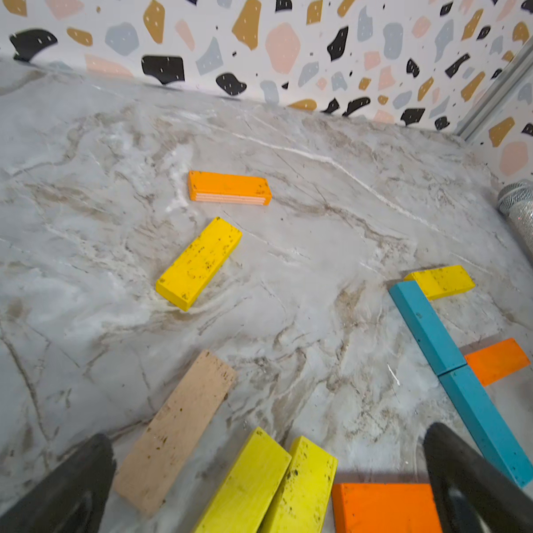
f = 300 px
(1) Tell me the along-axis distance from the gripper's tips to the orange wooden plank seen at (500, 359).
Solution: Roughly 16.9cm.
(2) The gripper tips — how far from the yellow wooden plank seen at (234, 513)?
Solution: It measures 10.3cm.
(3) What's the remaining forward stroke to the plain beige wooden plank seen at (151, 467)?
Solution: Approximately 4.2cm.
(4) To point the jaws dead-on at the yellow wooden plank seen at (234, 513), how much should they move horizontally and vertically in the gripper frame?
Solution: Go 1.3cm left and 9.8cm down.
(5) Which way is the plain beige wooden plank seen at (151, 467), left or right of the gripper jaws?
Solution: From what I can see, left.
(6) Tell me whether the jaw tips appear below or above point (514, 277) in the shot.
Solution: The jaw tips appear below point (514, 277) in the shot.
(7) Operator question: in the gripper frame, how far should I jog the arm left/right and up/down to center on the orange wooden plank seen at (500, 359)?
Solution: Go 24.3cm right and 11.6cm down.
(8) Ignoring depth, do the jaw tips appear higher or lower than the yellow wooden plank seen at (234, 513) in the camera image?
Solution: The jaw tips are higher in the camera image.
